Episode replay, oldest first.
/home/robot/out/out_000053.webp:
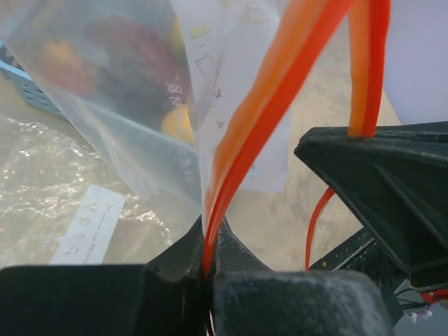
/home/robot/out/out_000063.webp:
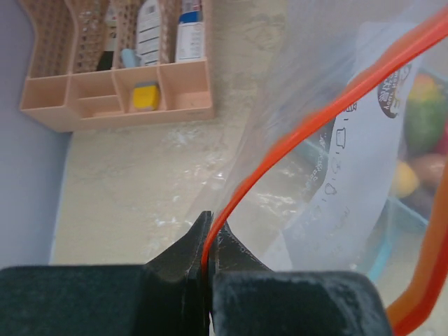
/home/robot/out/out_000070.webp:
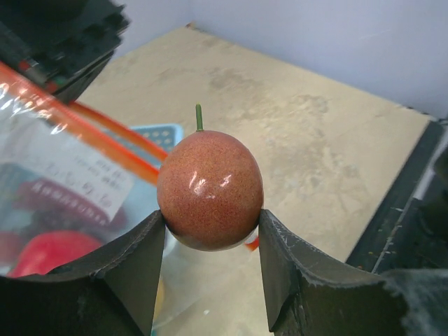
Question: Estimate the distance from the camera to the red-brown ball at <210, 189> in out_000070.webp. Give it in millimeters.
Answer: Roughly 123 mm from the viewpoint.

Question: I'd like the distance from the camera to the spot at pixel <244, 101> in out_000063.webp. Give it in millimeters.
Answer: I'd say 519 mm.

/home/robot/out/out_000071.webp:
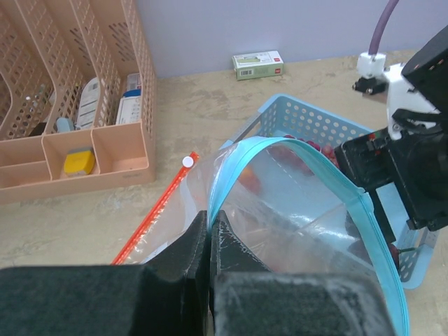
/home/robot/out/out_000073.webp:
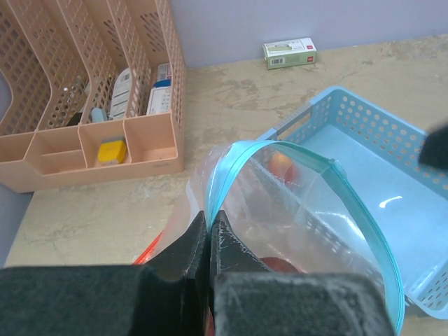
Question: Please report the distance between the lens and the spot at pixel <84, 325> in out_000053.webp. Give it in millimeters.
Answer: Close to 29 mm.

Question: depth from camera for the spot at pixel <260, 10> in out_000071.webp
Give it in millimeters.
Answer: It's roughly 587 mm from the lens.

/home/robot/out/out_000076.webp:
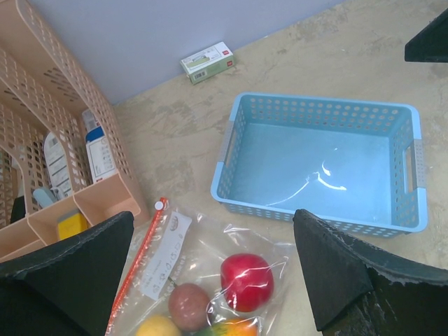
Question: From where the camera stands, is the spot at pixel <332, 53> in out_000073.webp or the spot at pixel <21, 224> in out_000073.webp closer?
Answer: The spot at pixel <21, 224> in out_000073.webp is in front.

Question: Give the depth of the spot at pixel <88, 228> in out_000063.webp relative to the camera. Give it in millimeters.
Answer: About 477 mm from the camera.

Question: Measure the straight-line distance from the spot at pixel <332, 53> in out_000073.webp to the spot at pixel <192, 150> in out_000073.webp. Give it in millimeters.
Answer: The distance is about 412 mm.

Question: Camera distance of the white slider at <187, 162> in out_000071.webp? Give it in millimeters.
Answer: Roughly 401 mm from the viewpoint.

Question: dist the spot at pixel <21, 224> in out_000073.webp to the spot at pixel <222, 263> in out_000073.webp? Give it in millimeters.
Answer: Roughly 536 mm in a straight line.

